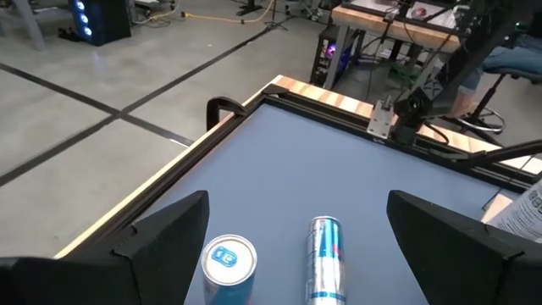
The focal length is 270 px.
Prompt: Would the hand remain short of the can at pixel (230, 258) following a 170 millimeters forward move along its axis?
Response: no

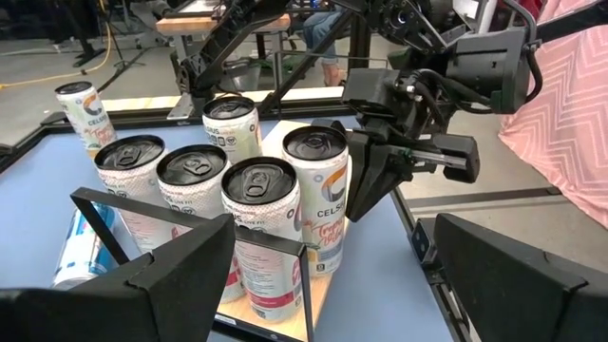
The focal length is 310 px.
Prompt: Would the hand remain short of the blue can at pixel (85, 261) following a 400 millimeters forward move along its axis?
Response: no

